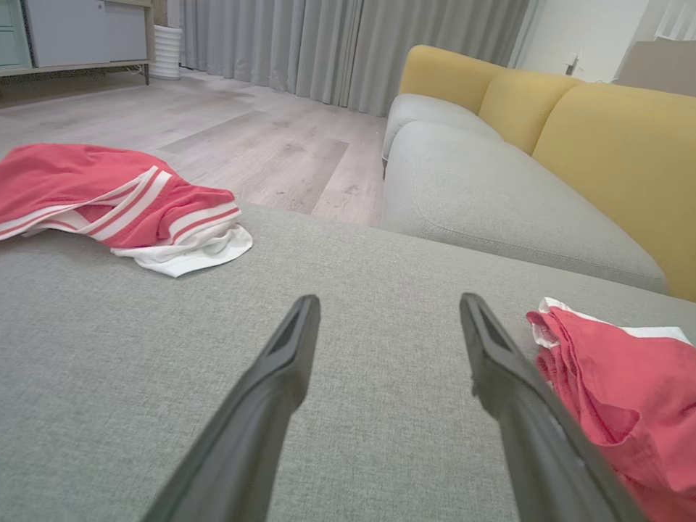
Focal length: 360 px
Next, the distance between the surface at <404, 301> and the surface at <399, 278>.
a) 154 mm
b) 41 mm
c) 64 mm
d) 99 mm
b)
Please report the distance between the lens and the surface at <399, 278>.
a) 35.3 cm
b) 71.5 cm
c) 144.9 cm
a)
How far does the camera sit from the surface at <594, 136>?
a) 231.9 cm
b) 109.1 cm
b)
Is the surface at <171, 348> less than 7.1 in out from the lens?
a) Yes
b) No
b)
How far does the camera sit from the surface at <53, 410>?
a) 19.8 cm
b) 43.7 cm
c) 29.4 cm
a)
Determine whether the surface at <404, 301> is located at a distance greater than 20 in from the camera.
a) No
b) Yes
a)
